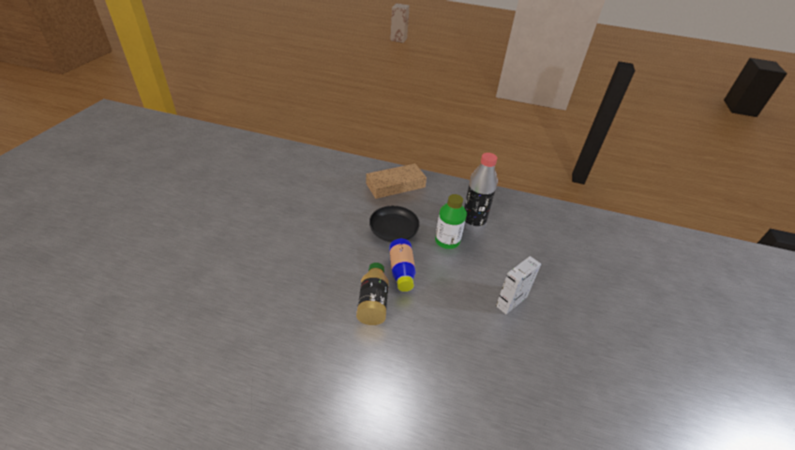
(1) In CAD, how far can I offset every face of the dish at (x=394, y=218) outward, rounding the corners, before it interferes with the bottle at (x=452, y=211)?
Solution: 1.5 inches.
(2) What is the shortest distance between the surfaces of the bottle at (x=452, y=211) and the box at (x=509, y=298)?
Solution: 5.9 inches.
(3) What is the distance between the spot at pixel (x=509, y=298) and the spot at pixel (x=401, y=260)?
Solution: 8.2 inches.
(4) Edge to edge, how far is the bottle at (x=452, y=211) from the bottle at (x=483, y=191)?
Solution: 1.3 inches.
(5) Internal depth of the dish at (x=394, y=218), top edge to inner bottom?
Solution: 0.7 inches.
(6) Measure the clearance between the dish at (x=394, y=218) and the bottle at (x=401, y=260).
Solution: 0.9 inches.
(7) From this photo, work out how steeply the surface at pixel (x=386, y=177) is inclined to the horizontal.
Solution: 0°.
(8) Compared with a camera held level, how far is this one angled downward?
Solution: 42°.
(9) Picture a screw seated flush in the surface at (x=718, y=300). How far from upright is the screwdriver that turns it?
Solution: 0°.
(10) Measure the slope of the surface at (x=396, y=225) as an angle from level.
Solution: 0°.
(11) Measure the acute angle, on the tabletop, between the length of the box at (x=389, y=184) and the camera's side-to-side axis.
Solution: 24°.
